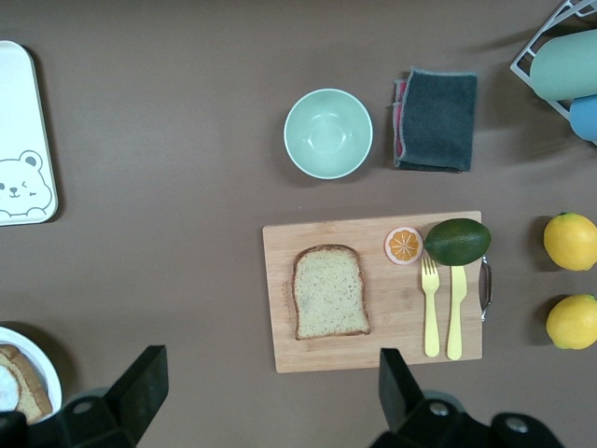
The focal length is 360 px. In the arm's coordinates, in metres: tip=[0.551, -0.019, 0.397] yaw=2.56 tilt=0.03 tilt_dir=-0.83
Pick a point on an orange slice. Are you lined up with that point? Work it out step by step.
Orange slice: at (403, 242)
Going straight down, the gripper lands at: (299, 237)
Gap right in the image ≈ 0.156 m
Gap up in the image ≈ -0.008 m
Image right, in the arm's axes = (cos(yaw), sin(yaw)) = (cos(2.56), sin(2.56)) = (-0.836, 0.549)
Image up, in the arm's axes = (-sin(yaw), cos(yaw)) = (-0.549, -0.836)
Move = gap right * image right + gap up * image up = 0.156 * (-0.836, 0.549) + (-0.008) * (-0.549, -0.836) = (-0.126, 0.092) m
New position = tip + move = (0.551, -0.019) + (-0.126, 0.092) = (0.425, 0.073) m
Distance to move = sqrt((-0.126)^2 + 0.092^2) = 0.156 m
Lined up (within 0.02 m)? 0.156 >= 0.02, so no
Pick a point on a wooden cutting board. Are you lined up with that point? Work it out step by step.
Wooden cutting board: at (395, 289)
Going straight down, the gripper lands at: (299, 237)
Gap right in the image ≈ 0.147 m
Gap up in the image ≈ -0.083 m
Image right, in the arm's axes = (cos(yaw), sin(yaw)) = (cos(2.56), sin(2.56)) = (-0.836, 0.549)
Image up, in the arm's axes = (-sin(yaw), cos(yaw)) = (-0.549, -0.836)
Move = gap right * image right + gap up * image up = 0.147 * (-0.836, 0.549) + (-0.083) * (-0.549, -0.836) = (-0.077, 0.150) m
New position = tip + move = (0.551, -0.019) + (-0.077, 0.150) = (0.474, 0.131) m
Distance to move = sqrt((-0.077)^2 + 0.150^2) = 0.169 m
Lined up (within 0.02 m)? 0.169 >= 0.02, so no
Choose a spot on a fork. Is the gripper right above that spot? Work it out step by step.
Fork: at (430, 279)
Going straight down, the gripper lands at: (299, 237)
Gap right in the image ≈ 0.197 m
Gap up in the image ≈ -0.064 m
Image right, in the arm's axes = (cos(yaw), sin(yaw)) = (cos(2.56), sin(2.56)) = (-0.836, 0.549)
Image up, in the arm's axes = (-sin(yaw), cos(yaw)) = (-0.549, -0.836)
Move = gap right * image right + gap up * image up = 0.197 * (-0.836, 0.549) + (-0.064) * (-0.549, -0.836) = (-0.130, 0.162) m
New position = tip + move = (0.551, -0.019) + (-0.130, 0.162) = (0.421, 0.143) m
Distance to move = sqrt((-0.130)^2 + 0.162^2) = 0.208 m
Lined up (within 0.02 m)? 0.208 >= 0.02, so no
